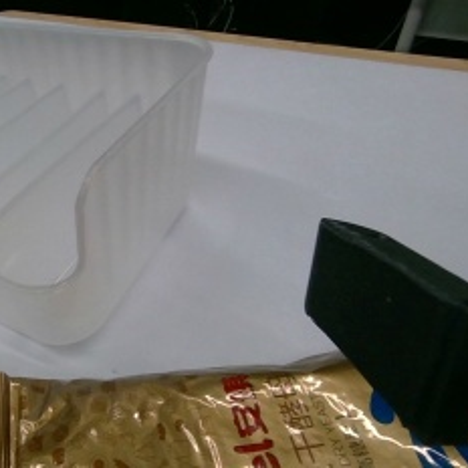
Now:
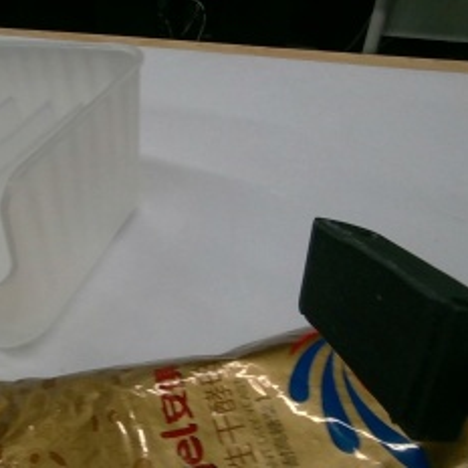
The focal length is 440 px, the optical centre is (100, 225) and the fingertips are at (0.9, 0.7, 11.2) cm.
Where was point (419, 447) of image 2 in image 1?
out of view
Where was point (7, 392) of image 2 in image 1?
[63, 392]
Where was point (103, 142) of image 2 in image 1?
[169, 138]
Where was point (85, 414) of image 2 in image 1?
[151, 421]
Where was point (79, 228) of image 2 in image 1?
[138, 226]
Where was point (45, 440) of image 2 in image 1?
[109, 447]
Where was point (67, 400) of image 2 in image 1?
[130, 405]
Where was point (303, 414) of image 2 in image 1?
[389, 437]
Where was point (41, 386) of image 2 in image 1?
[100, 388]
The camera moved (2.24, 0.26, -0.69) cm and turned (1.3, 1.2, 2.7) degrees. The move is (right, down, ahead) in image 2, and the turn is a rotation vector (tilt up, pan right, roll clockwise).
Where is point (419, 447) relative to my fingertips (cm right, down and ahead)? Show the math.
In image 1: out of view, so can't triangulate
Depth by eye ~ 12.4 cm
Right of the camera = (x - centre x) * depth / focal length = (419 - 100) * 12.4 / 440 = 9.0 cm
Down from the camera = (y - centre y) * depth / focal length = (447 - 225) * 12.4 / 440 = 6.3 cm
From the fingertips = (right, down, depth) - fingertips = (9.0, 6.3, 12.4) - (0.9, 0.7, 11.2) = (8.1, 5.6, 1.2) cm
Between the fingers? no
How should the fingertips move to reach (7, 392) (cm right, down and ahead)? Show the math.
In image 1: (63, 392)
Lens distortion: small
Without the rotation = (63, 392) rotated by (-1.3, -1.2, -2.7) degrees = (62, 406)
Parallax in x = 62 - 7 = 55 px
Pixels from centre = 62 - 100 = -38 px
Depth = (focal length * move right - pixels from centre * move ahead) / parallax = (440 * 2.24 - (-38) * (-0.69)) / 55 = (985.6 - 26.22) / 55 = 959.38 / 55 = 17.4 cm
Right of the camera = (x - centre x) * depth / focal length = (7 - 100) * 17.4 / 440 = -3.7 cm
Down from the camera = (y - centre y) * depth / focal length = (392 - 225) * 17.4 / 440 = 6.6 cm
From the fingertips = (right, down, depth) - fingertips = (-3.7, 6.6, 17.4) - (0.9, 0.7, 11.2) = (-4.6, 5.9, 6.2) cm
Between the fingers? no
